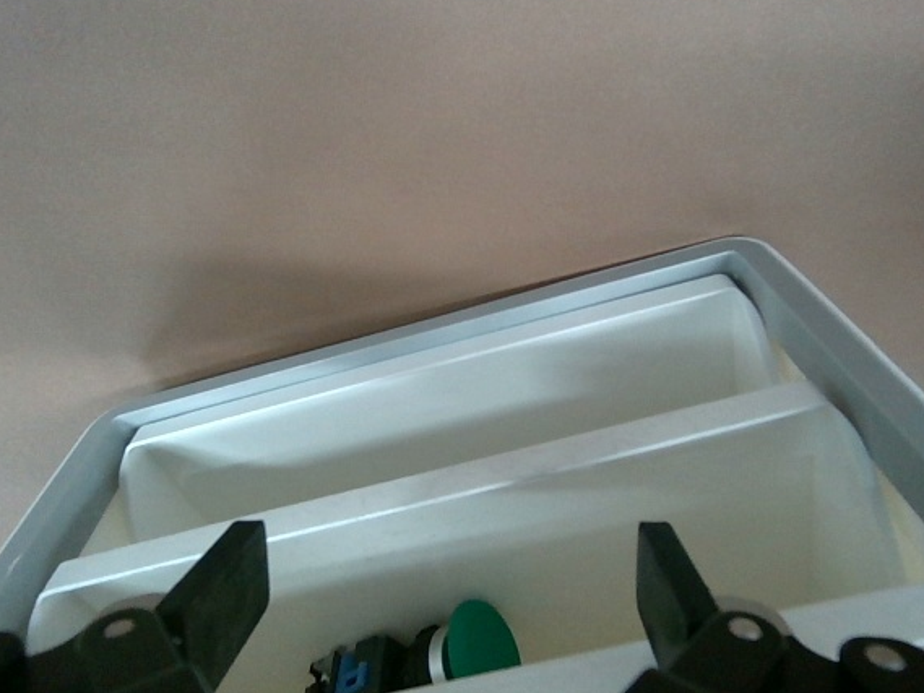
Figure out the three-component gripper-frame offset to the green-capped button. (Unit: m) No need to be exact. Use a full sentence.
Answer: Getting the fingertips onto the green-capped button requires moving 0.00 meters to the right, 0.05 meters down and 0.04 meters forward.
